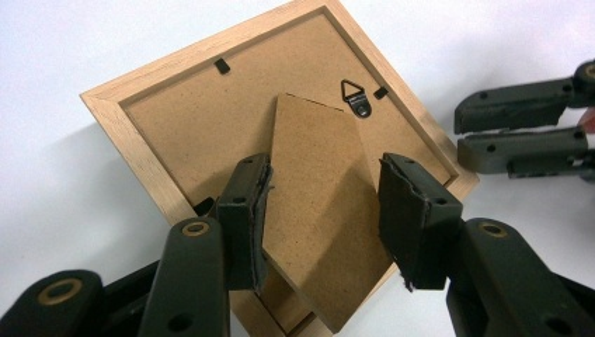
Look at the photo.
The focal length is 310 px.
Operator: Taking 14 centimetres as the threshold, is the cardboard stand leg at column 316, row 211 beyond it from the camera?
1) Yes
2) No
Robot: 2
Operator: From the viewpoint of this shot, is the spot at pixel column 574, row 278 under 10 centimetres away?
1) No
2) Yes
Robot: 1
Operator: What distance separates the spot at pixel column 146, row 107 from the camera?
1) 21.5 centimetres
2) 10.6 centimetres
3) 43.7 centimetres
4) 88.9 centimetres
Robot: 2
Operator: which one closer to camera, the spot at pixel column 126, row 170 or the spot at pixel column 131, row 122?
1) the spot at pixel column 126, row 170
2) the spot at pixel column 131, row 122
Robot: 2
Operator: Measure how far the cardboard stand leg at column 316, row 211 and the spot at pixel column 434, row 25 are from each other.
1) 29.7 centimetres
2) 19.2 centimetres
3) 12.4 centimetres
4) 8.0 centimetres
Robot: 2
